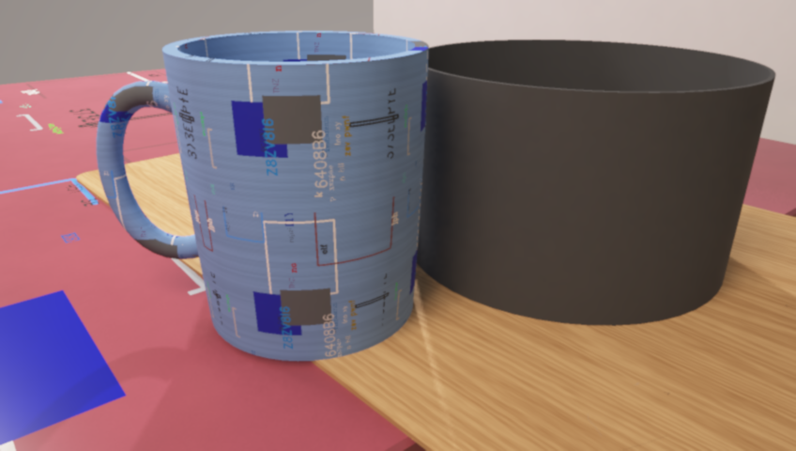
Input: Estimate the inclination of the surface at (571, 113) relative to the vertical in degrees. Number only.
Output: 0
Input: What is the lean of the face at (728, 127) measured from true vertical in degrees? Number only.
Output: 0
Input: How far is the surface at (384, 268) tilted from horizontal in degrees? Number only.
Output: 87
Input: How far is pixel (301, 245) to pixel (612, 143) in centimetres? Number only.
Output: 11.6
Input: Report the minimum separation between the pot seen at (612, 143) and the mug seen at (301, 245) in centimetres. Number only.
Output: 0.9
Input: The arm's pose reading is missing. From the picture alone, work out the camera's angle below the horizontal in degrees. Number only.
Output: 24
